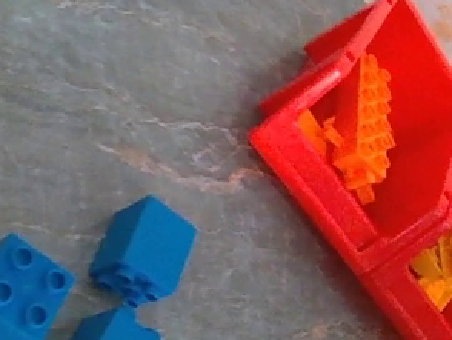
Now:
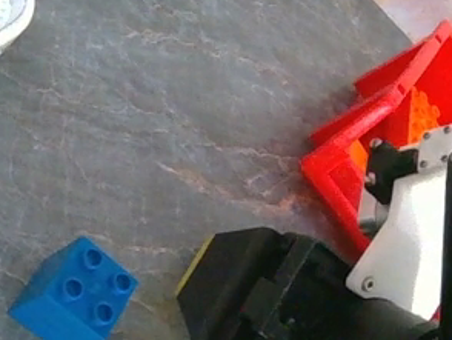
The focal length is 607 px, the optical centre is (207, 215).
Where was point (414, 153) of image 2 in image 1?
moved
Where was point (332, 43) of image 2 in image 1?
[281, 5]
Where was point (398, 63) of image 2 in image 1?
[350, 26]
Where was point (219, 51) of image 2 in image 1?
[160, 19]
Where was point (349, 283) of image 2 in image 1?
moved
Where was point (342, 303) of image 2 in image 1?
moved
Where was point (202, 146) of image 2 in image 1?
[144, 123]
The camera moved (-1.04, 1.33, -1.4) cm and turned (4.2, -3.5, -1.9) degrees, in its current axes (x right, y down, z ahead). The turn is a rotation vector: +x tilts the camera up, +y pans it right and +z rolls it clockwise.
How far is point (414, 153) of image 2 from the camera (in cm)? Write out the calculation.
Match in image 1: it moved, so can't triangulate
Estimated depth ~ 25.8 cm
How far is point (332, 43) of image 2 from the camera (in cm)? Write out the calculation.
Match in image 1: (281, 5)
Lens distortion: small
Without the rotation = (281, 5) rotated by (-4.2, 3.5, 1.9) degrees = (323, 55)
Parallax in y = 55 - 43 = 12 px
Pixels from centre = 55 - 215 = -160 px
Depth = (focal length * move down - pixels from centre * move ahead) / parallax = (607 * 1.33 - (-160) * (-1.4)) / 12 = (807.31 - 224) / 12 = 583.31 / 12 = 48.6 cm
